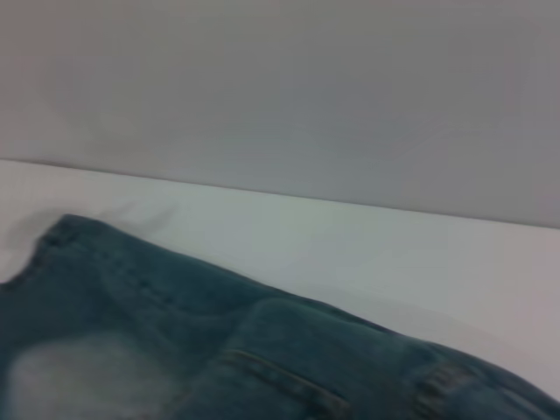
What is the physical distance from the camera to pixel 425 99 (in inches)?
12.28

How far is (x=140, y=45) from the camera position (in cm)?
39.7

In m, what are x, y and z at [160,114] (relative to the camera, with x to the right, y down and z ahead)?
(-0.106, -0.082, 0.449)

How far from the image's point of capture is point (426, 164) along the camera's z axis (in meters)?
0.347

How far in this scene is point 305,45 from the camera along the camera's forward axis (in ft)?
1.067

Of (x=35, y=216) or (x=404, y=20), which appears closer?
(x=404, y=20)

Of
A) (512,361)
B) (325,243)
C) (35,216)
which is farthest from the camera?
(35,216)

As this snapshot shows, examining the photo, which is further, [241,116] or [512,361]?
[241,116]

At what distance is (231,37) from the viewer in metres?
0.349

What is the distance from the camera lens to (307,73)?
1.113ft

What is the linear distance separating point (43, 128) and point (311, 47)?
366 mm

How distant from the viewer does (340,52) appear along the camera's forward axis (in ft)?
1.039

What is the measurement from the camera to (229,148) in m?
0.435

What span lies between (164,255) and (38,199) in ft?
0.776

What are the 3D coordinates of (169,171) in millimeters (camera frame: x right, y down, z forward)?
(-112, -38, 510)

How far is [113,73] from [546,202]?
1.107ft

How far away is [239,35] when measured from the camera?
34.5 centimetres

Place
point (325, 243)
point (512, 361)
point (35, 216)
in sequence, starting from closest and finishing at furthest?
point (512, 361), point (325, 243), point (35, 216)

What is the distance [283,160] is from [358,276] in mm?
116

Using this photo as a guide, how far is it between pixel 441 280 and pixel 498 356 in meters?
0.061

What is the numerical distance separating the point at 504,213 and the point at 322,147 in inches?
5.09

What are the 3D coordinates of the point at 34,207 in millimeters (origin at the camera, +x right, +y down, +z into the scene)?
(-263, -4, 560)
